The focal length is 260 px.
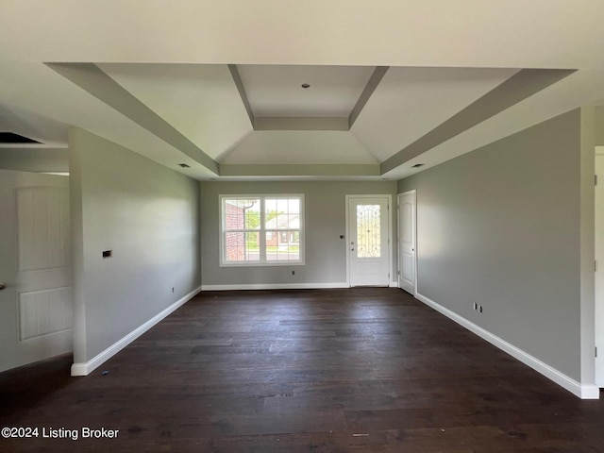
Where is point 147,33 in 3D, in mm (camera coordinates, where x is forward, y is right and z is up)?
(1307, -783, 980)

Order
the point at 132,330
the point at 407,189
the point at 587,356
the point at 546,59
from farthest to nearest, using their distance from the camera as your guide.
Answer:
the point at 407,189 > the point at 132,330 > the point at 587,356 > the point at 546,59

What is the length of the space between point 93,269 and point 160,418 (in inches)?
64.0

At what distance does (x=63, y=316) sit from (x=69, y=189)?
4.68 ft

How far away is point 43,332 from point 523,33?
185 inches

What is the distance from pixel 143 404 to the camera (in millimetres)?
2115

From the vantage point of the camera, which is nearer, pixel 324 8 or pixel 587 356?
pixel 324 8

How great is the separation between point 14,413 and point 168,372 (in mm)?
1071

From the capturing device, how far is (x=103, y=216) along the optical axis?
2777 millimetres

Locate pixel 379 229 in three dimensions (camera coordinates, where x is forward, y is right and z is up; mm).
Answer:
(5766, 1744, -74)

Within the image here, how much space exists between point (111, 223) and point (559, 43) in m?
3.95

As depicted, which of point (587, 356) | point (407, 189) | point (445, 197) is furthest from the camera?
point (407, 189)

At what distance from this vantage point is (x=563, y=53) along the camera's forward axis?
145cm

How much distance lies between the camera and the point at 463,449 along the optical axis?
1.68 meters

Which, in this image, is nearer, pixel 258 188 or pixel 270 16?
pixel 270 16

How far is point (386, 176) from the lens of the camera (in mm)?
5137

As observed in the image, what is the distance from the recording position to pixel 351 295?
16.8 feet

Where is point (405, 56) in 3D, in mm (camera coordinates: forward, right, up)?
(1500, 602, 993)

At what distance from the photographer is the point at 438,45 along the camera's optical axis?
1.41 m

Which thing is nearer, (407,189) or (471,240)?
(471,240)

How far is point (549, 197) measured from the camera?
2365 millimetres

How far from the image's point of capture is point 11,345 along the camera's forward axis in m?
2.60

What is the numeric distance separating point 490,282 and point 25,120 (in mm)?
5084
